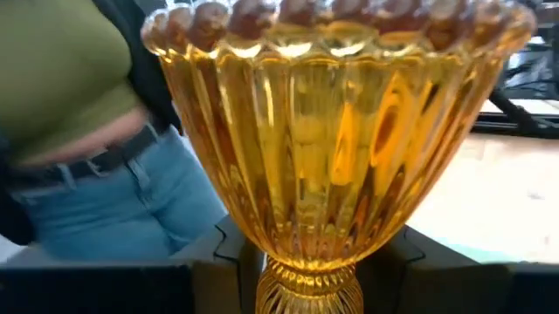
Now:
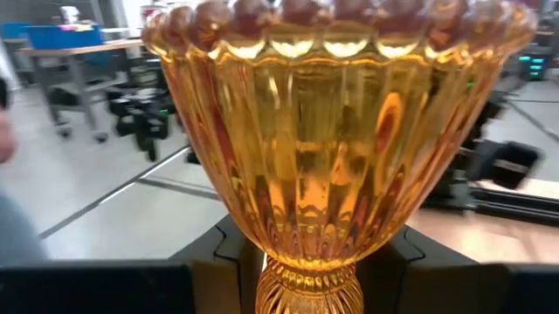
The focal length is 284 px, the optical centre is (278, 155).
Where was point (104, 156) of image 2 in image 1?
hidden
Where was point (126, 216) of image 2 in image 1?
hidden
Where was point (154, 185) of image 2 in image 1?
hidden
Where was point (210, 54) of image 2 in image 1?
moved
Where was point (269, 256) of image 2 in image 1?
moved
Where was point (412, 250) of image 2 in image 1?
on the gripper
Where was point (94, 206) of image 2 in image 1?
hidden
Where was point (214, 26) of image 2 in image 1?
moved
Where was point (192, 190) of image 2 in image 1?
hidden
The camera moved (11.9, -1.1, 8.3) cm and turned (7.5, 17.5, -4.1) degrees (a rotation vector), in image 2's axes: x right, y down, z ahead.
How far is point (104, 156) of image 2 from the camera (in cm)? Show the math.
In image 1: hidden, so can't triangulate
Estimated depth: about 288.1 cm
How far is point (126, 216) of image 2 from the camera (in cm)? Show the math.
In image 1: hidden, so can't triangulate
Estimated depth: about 196.7 cm
